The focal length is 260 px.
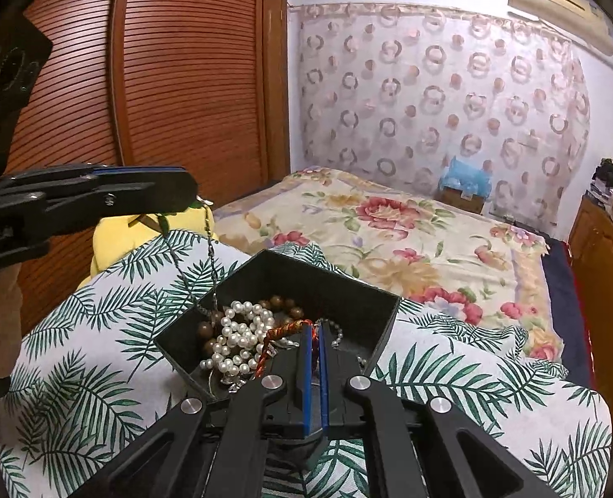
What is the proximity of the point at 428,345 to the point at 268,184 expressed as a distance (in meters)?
1.271

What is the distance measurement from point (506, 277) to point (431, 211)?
0.473m

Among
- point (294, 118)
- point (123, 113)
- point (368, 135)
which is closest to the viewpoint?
point (123, 113)

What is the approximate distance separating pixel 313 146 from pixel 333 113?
36.5 centimetres

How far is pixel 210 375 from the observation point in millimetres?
169

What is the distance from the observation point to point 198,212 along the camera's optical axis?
66.0cm

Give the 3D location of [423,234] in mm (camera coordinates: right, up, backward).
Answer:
(441, 59, -907)

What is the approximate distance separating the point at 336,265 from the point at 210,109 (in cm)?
80.8

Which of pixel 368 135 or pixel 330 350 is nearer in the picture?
pixel 330 350

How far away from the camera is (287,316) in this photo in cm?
22.8

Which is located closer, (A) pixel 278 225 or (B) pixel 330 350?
(B) pixel 330 350

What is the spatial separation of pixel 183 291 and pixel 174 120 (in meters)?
0.816

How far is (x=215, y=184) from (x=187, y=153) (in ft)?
0.695

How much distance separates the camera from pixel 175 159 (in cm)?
85.2

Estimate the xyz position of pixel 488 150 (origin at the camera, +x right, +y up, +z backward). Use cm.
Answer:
(126.8, 72.4, -138.9)

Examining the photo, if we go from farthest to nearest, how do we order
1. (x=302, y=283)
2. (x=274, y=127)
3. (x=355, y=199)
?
(x=274, y=127)
(x=355, y=199)
(x=302, y=283)

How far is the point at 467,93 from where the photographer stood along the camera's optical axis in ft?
4.186

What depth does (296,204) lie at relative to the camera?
106.6 centimetres

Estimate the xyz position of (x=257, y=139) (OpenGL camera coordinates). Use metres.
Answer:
(-0.244, 0.549, -1.193)

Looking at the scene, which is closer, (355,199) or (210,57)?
(210,57)

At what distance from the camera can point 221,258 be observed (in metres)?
0.313

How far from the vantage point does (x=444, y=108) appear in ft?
4.696

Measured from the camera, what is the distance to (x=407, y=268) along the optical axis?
2.372 feet
